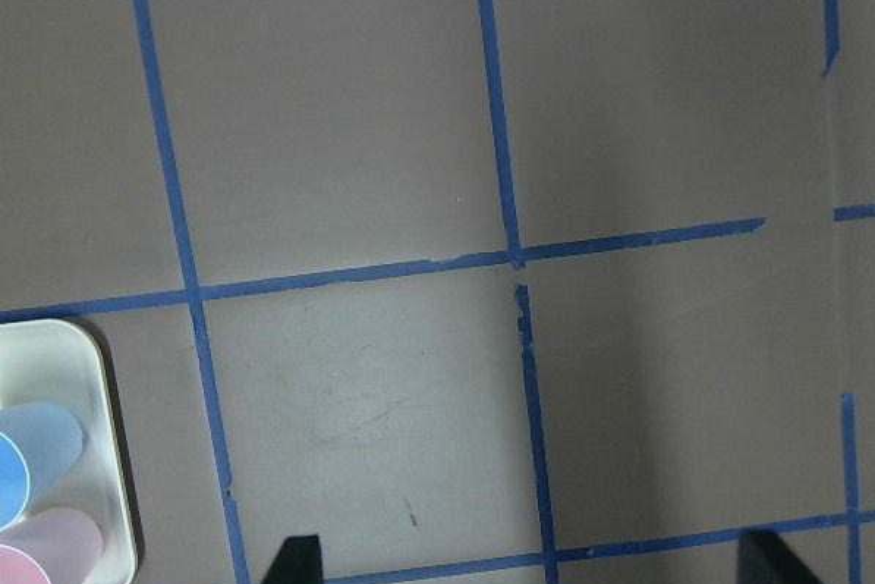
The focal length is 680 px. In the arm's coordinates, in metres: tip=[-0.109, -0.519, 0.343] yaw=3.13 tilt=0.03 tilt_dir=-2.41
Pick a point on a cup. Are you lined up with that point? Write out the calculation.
Cup: pixel (50, 552)
Spot straight below the gripper: (481, 337)
Gap right in the image ≈ -0.301 m
Gap up in the image ≈ -0.136 m
Image right, in the arm's axes = (cos(yaw), sin(yaw)) = (cos(3.13), sin(3.13)) = (-1.000, 0.012)
Image up, in the arm's axes = (-sin(yaw), cos(yaw)) = (-0.012, -1.000)
Move = gap right × image right + gap up × image up = -0.301 × (-1.000, 0.012) + (-0.136) × (-0.012, -1.000) = (0.303, 0.132) m
New position = tip + move = (-0.109, -0.519) + (0.303, 0.132) = (0.194, -0.387) m
Distance to move = √(0.303² + 0.132²) = 0.331 m
Lined up (within 0.02 m)? 0.331 ≥ 0.02, so no
